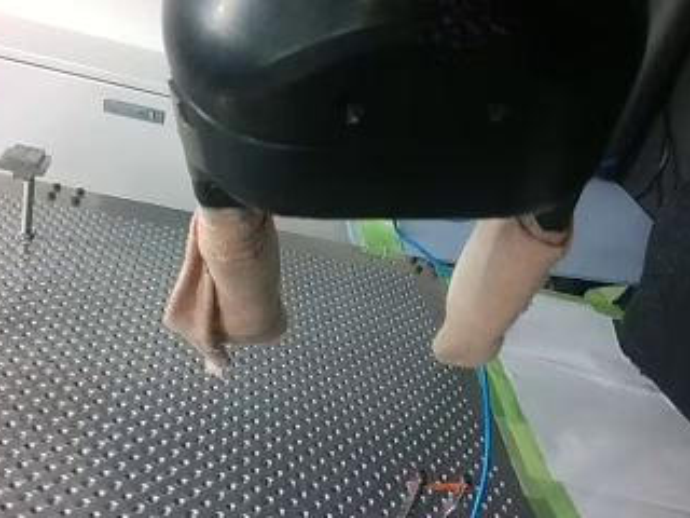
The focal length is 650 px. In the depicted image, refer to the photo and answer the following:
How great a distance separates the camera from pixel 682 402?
3.015 ft

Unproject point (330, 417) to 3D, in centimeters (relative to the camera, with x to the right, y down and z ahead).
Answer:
(-1.4, 15.7, 64.2)

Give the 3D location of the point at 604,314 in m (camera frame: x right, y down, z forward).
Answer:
(0.426, 0.091, 1.085)

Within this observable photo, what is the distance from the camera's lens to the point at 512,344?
89.0 centimetres

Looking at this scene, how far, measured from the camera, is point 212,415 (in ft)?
1.96

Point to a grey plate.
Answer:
(134, 111)

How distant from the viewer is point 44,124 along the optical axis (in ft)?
4.19

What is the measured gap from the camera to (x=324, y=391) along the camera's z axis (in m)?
0.68

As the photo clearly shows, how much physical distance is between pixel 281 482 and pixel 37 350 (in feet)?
0.86

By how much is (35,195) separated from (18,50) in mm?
526

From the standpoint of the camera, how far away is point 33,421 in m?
0.53

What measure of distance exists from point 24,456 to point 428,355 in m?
0.46

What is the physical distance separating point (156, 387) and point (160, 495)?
0.13 metres

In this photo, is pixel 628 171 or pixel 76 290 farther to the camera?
pixel 628 171

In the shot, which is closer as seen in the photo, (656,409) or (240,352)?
(240,352)

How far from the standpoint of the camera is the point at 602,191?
139.9 cm

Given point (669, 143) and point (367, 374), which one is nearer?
point (367, 374)

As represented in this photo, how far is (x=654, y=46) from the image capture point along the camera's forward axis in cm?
133.4
